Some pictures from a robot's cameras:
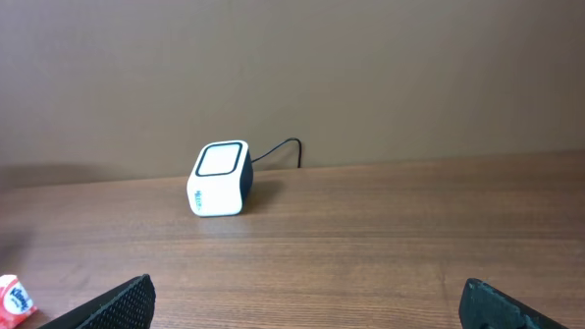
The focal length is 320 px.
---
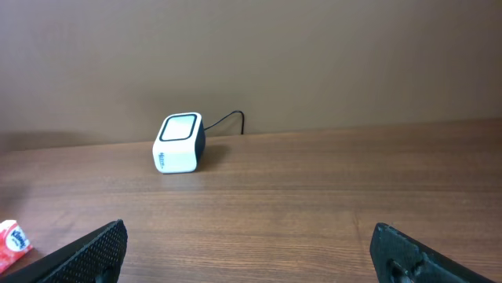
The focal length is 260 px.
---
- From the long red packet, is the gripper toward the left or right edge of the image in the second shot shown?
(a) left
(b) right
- b
